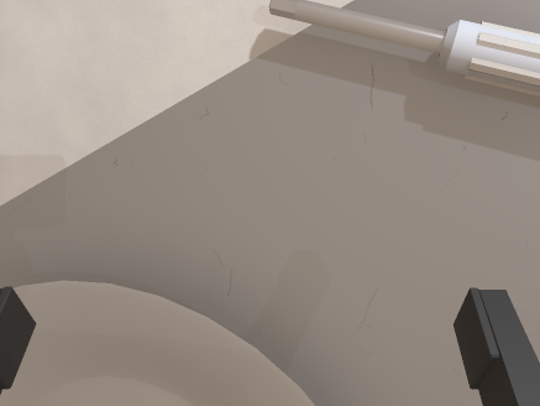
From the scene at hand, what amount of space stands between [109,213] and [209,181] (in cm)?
5.1

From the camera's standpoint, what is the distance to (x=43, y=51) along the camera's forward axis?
0.716 ft

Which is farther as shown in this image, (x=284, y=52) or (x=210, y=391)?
(x=210, y=391)

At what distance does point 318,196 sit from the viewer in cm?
19.7

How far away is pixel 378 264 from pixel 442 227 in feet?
0.094

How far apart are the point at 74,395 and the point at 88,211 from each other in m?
0.090

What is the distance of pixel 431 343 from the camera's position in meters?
0.197

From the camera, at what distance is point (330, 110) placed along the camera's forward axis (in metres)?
0.189

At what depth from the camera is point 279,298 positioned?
211mm

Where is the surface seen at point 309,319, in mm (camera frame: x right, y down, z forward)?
(17, 48, 209)

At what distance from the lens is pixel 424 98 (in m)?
0.179

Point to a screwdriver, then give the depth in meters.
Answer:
(491, 53), 0.155 meters

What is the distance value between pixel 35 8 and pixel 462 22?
17.6 cm

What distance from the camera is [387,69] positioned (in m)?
0.181

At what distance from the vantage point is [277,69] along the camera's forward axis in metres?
0.192

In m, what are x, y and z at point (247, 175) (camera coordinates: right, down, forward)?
(-0.009, -0.011, 0.204)
